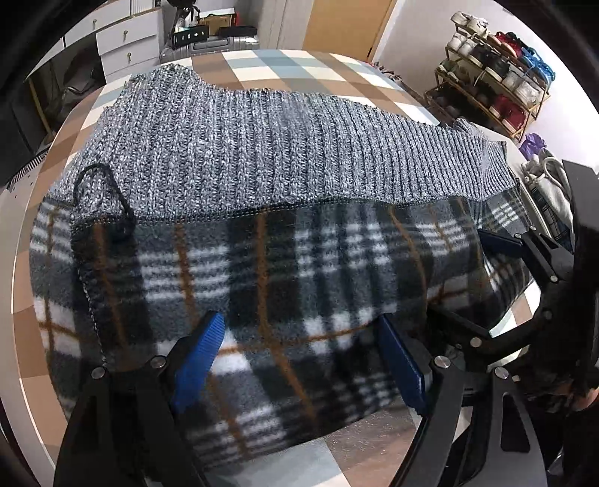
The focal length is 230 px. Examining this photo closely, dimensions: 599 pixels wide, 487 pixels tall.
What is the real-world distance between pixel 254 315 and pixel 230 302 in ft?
0.043

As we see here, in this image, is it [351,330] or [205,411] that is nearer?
[205,411]

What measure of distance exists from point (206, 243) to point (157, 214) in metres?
0.031

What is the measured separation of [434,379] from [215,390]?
94mm

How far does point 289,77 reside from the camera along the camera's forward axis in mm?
263

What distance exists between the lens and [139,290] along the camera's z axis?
94 millimetres

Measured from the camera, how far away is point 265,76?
254 mm

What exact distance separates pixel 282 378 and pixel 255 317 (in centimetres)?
3.4

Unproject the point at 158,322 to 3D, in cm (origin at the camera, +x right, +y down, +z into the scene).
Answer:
(-6.8, 3.3, 9.4)

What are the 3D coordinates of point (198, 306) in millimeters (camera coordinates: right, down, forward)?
(-49, 25, 103)

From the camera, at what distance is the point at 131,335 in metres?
0.088

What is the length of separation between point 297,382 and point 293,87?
321 mm

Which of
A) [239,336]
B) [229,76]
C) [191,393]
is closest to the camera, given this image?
[191,393]

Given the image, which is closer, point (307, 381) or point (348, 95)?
point (307, 381)

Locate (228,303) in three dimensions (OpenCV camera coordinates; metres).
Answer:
(-0.034, 0.024, 0.108)

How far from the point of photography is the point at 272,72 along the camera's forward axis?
0.865 ft

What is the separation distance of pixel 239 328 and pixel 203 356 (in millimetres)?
31

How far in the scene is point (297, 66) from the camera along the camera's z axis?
0.955ft

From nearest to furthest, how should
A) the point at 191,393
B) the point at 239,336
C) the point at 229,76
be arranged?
the point at 191,393 → the point at 239,336 → the point at 229,76

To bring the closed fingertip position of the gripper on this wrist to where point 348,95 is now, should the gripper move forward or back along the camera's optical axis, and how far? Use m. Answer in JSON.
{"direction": "forward", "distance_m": 0.140}

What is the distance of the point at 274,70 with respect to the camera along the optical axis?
269mm

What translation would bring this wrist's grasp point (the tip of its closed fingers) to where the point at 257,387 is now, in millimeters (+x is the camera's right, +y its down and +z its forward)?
(-20, 30, -33)

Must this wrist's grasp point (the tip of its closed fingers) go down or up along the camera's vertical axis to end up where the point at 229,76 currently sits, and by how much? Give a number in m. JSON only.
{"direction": "up", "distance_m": 0.288}

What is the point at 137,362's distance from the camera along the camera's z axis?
3.34 inches

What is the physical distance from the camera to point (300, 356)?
0.354ft

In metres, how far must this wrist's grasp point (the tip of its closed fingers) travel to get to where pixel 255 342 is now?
0.033

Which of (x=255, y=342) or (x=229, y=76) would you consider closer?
(x=255, y=342)
